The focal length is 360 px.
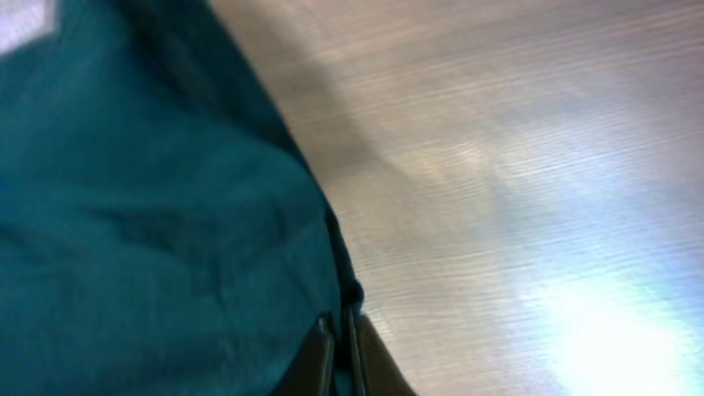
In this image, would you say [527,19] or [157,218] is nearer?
[527,19]

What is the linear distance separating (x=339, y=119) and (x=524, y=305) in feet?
0.473

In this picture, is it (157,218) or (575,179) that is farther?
(157,218)

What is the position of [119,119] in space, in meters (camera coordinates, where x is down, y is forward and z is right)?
(-0.044, 0.202, -0.131)

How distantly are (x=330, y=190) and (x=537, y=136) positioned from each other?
0.372 ft

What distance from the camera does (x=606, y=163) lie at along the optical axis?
0.604ft

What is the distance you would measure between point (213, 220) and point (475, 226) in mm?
147

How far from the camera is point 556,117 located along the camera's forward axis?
185 millimetres

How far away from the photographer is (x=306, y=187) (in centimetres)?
20.2

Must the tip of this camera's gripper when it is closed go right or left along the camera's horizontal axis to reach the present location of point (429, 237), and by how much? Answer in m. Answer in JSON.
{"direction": "right", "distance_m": 0.045}

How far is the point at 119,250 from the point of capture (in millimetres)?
215

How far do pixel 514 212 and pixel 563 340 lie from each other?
7.7 cm

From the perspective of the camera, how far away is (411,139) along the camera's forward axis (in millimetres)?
193

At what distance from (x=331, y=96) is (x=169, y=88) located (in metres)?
0.094

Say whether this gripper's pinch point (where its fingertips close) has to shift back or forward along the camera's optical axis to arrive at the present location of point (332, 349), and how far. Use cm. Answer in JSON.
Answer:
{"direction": "back", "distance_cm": 2.3}

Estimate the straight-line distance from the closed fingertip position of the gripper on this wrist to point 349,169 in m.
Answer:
0.114

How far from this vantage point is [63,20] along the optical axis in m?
0.203

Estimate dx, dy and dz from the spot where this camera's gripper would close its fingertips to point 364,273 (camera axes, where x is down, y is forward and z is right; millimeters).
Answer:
(9, 108, 9)

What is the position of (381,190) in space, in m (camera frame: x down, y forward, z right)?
(-0.003, 0.197, 0.018)

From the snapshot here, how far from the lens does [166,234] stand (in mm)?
210

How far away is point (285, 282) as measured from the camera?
8.30 inches

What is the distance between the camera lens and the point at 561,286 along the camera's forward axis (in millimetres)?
192

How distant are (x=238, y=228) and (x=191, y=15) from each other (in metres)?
0.122

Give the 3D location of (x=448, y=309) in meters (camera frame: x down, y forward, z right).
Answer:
(0.063, 0.200, 0.056)
